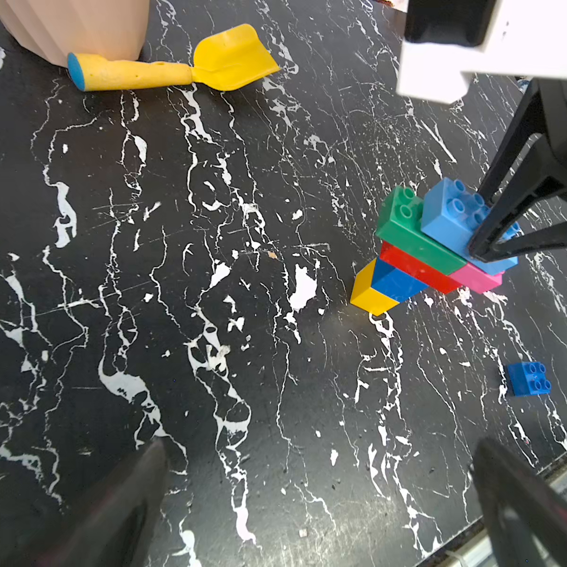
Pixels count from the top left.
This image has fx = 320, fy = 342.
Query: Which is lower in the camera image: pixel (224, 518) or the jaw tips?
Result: In the camera image, pixel (224, 518) appears lower than the jaw tips.
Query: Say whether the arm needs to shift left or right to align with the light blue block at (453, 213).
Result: Right for the light blue block at (453, 213).
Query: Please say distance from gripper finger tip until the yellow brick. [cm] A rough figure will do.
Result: It's 20 centimeters.
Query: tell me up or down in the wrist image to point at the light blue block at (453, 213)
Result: It has to go up to point at the light blue block at (453, 213).
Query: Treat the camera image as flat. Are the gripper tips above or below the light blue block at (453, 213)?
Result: The gripper tips appear below the light blue block at (453, 213) in the camera image.
